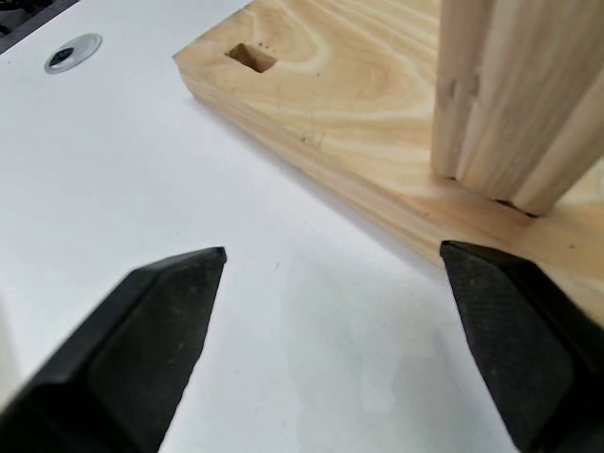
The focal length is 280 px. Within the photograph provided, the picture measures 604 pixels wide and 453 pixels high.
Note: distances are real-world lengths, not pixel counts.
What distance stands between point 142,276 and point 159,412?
0.031 metres

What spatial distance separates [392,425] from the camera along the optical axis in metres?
0.112

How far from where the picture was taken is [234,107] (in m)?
0.177

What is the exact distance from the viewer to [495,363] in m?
0.070

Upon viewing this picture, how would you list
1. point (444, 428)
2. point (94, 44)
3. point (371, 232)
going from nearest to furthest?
1. point (444, 428)
2. point (371, 232)
3. point (94, 44)

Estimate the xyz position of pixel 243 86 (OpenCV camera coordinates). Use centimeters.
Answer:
(-4.4, -9.1, 16.8)

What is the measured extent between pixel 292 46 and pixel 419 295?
16.4 centimetres

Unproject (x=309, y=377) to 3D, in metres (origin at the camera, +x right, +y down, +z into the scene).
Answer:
(-0.004, 0.059, 0.123)

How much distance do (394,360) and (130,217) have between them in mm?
174

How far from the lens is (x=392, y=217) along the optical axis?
136 millimetres

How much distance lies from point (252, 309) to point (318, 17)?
186mm

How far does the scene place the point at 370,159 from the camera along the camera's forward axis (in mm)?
131

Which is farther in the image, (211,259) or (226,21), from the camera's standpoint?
(226,21)

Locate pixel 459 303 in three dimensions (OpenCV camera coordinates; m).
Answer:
(0.043, 0.019, 0.087)

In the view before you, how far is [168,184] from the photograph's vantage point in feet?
0.616

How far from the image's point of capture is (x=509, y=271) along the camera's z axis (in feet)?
0.215

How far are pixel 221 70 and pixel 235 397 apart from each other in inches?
7.25

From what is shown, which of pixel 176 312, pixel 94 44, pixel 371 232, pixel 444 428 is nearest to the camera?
pixel 176 312

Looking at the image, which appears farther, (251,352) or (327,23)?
(327,23)

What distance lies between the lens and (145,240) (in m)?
0.170

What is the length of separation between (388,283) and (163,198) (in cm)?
14.9

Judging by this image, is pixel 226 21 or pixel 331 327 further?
pixel 226 21

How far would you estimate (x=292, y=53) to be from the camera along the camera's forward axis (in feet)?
0.568
